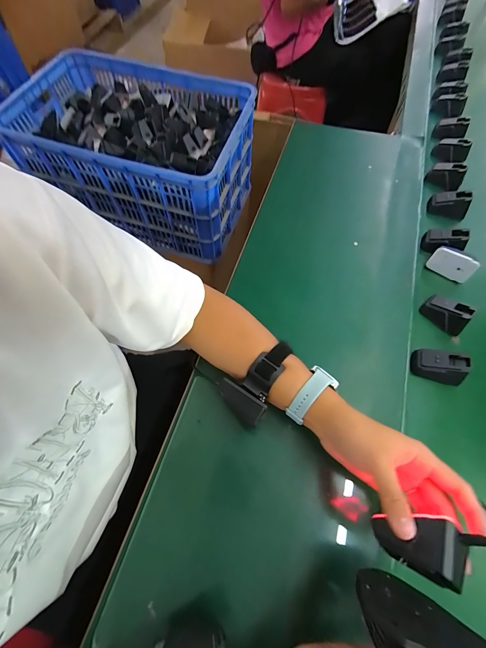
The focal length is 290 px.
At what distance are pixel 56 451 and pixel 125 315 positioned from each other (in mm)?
162

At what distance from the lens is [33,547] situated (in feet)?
0.96

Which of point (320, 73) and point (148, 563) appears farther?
point (320, 73)

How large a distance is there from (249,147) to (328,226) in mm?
531

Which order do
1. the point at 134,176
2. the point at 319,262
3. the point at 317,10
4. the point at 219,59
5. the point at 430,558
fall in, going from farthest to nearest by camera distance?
the point at 219,59 → the point at 317,10 → the point at 134,176 → the point at 319,262 → the point at 430,558

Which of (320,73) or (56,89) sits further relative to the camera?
(320,73)

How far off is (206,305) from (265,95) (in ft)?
4.63

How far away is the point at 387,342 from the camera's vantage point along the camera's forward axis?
447mm

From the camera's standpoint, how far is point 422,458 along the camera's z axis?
27.2 centimetres

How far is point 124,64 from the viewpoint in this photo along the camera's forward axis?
894 millimetres

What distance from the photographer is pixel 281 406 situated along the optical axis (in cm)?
35.2

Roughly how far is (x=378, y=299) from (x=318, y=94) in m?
1.25

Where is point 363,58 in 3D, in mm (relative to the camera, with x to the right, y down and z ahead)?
(472, -1036, 1164)

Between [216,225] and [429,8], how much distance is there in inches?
45.86

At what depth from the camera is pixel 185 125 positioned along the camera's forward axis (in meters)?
0.82

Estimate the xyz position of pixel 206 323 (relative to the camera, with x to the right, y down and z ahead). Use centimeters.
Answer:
(-4.8, 0.0, 37.9)

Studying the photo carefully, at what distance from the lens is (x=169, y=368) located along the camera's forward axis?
1.830 feet

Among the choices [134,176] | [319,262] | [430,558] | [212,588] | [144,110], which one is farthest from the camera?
[144,110]

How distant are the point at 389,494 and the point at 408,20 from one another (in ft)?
4.94

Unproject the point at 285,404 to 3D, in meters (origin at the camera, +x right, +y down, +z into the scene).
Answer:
(0.052, 0.099, 0.344)

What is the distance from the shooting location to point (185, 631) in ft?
0.91

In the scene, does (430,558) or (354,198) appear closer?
(430,558)

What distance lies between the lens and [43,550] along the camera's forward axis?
30.3 centimetres
